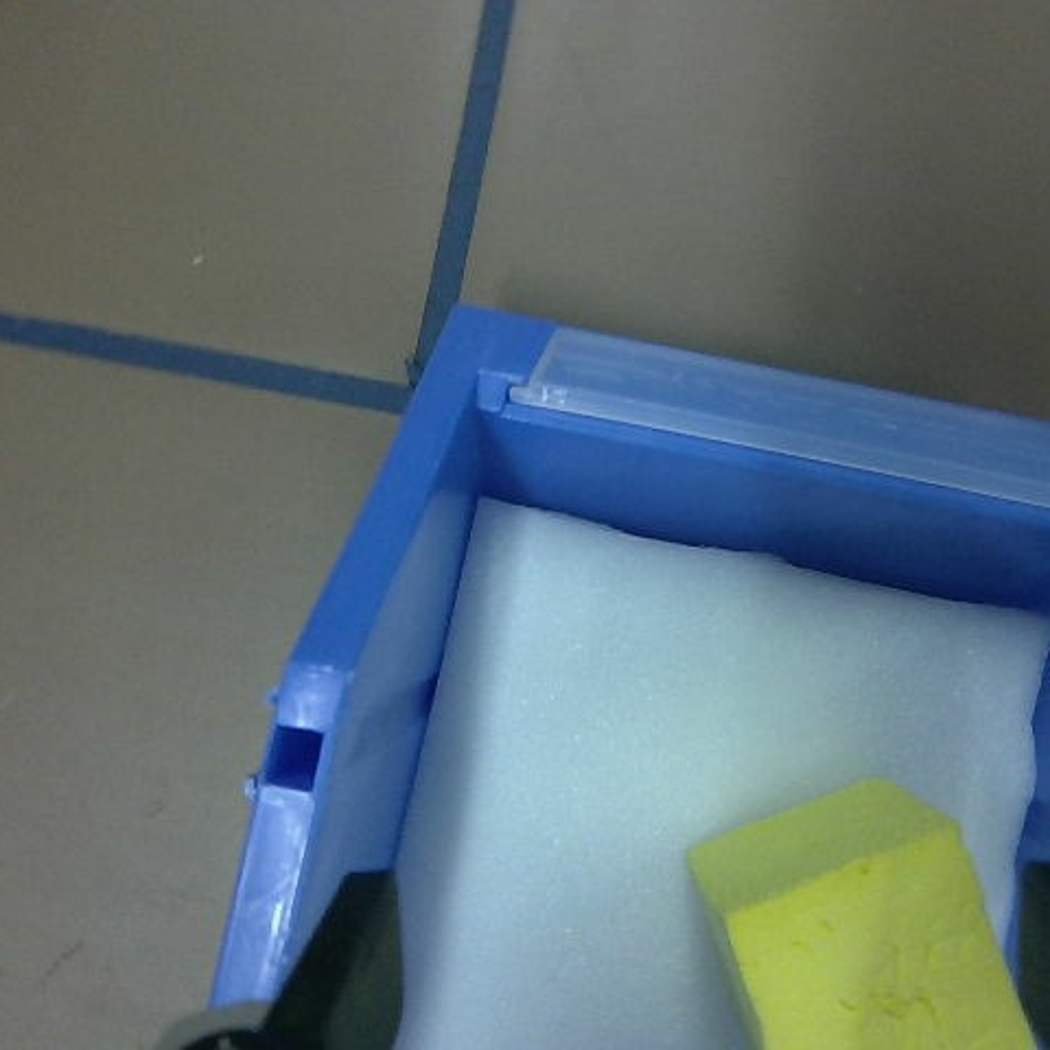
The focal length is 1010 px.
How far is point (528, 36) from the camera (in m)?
0.32
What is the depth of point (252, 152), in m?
0.31
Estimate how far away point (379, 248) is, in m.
0.32
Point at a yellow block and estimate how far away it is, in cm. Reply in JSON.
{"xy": [858, 941], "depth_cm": 22.3}
